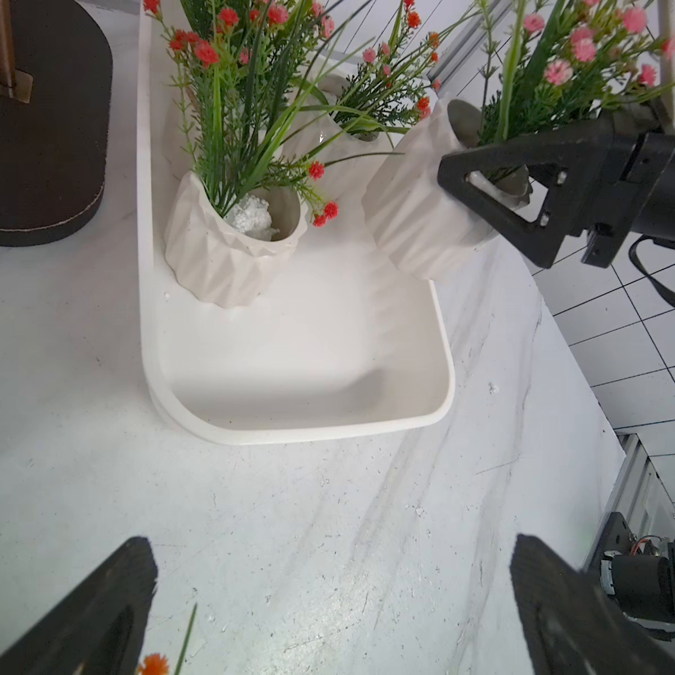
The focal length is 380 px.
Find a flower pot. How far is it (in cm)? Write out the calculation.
Location: (225, 265)
Endpoints: (165, 232), (291, 254)
Size in the image = sqrt((291 - 165)^2 + (254 - 232)^2) = 128 px
Actual size ≈ 9.3 cm
Distance = focal length * actual size / size in the image = 380 * 9.3 / 128 = 27.6 cm
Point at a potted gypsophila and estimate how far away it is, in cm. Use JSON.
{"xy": [574, 66], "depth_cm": 18.7}
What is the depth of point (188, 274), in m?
0.278
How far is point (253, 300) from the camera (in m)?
0.312
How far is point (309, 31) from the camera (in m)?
0.241
